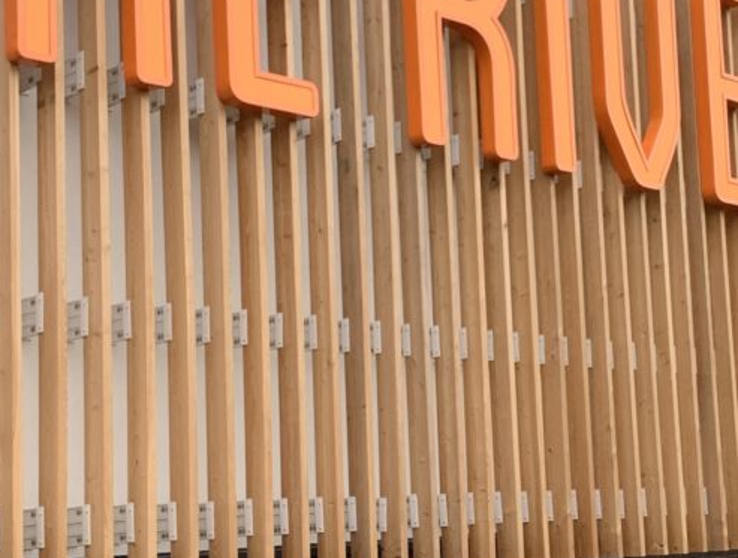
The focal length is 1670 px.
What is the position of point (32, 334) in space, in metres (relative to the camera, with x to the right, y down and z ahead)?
(-1.31, 0.21, 6.66)

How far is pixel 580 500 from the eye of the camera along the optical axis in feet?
28.2

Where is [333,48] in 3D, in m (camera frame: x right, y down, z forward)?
(-0.17, -1.11, 8.02)

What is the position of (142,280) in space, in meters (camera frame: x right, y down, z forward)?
(-0.91, 0.00, 6.90)

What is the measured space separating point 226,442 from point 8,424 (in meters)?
1.02

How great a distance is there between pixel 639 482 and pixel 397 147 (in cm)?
233

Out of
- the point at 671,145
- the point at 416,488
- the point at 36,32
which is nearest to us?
the point at 36,32

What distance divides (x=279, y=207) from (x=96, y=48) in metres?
1.16

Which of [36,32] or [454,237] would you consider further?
[454,237]

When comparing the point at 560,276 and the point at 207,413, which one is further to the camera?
the point at 560,276

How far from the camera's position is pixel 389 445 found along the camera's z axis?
25.4 feet

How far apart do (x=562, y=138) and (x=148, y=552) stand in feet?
10.8

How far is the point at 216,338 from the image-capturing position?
7152 mm

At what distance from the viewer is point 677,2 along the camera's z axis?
391 inches

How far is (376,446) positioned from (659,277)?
7.81ft

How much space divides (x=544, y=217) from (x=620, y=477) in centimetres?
145

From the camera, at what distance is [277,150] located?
7591 millimetres

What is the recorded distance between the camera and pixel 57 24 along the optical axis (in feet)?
21.9

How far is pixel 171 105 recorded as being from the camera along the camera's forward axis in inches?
283

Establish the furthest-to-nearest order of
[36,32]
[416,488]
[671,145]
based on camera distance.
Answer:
[671,145] → [416,488] → [36,32]

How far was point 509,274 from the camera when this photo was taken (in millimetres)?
8549

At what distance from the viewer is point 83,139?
22.7 feet

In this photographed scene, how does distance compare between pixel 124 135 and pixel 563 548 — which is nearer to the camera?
pixel 124 135
